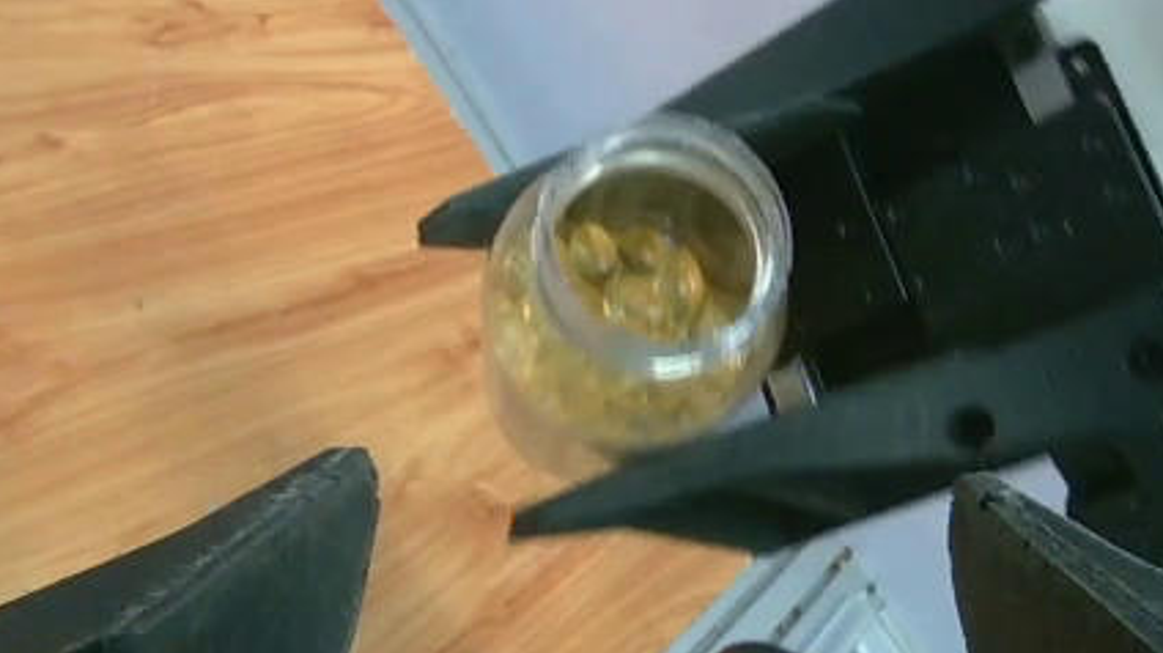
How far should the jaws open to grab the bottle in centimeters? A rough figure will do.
5 cm
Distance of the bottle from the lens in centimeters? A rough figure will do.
17 cm
